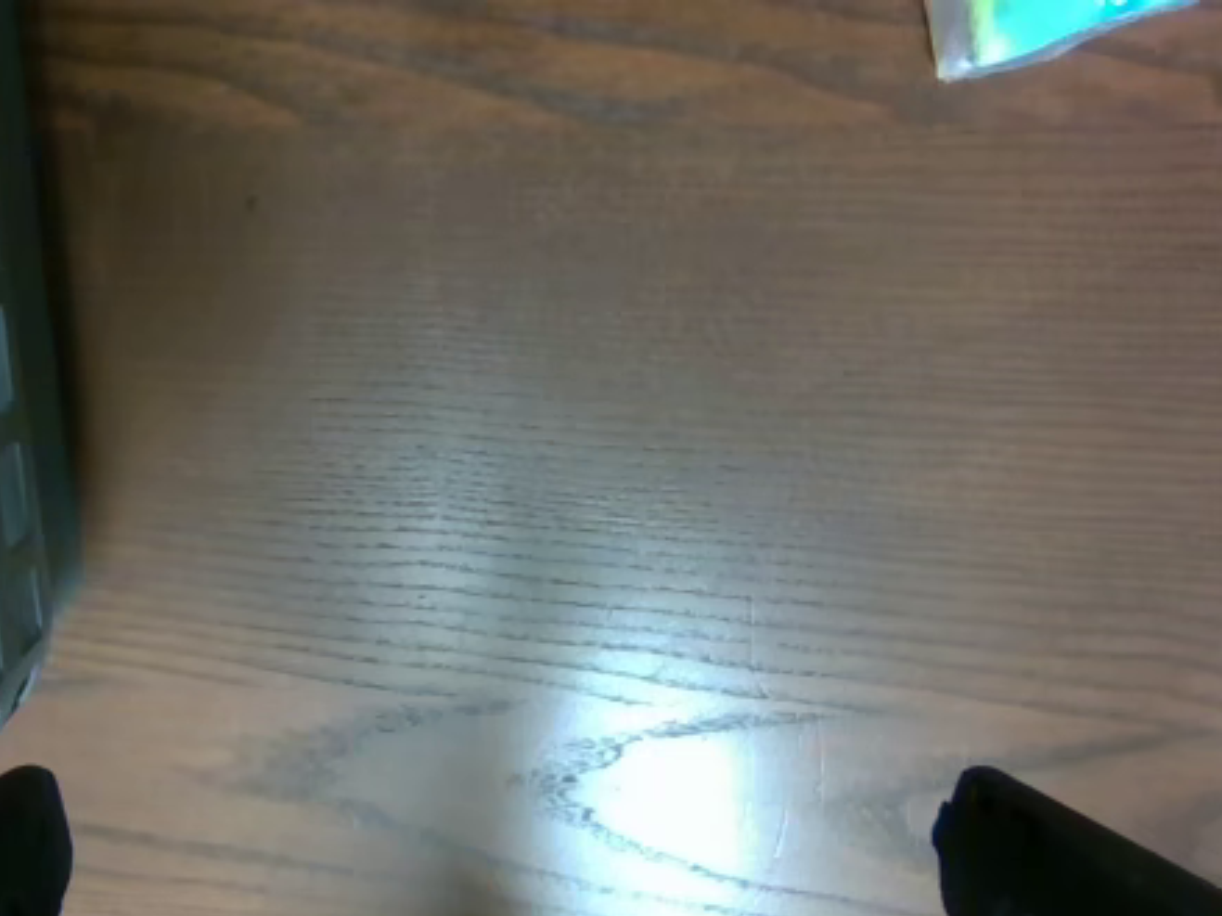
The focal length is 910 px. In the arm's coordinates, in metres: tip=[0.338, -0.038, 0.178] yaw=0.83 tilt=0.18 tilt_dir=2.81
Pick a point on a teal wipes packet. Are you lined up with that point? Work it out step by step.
Teal wipes packet: at (972, 43)
Spot straight below the gripper: (537, 435)
Offset right in the image ≈ 0.100 m
Offset up in the image ≈ 0.102 m
Image right, in the arm's axes = (cos(yaw), sin(yaw)) = (cos(0.83), sin(0.83)) = (0.675, 0.738)
Image up, in the arm's axes = (-sin(yaw), cos(yaw)) = (-0.738, 0.675)
Move = offset right × image right + offset up × image up = 0.100 × (0.675, 0.738) + 0.102 × (-0.738, 0.675) = (-0.008, 0.143) m
New position = tip + move = (0.338, -0.038) + (-0.008, 0.143) = (0.330, 0.105) m
Length of the move = √((-0.008)² + 0.143²) = 0.143 m
Lined up (within 0.02 m)? 0.143 ≥ 0.02, so no
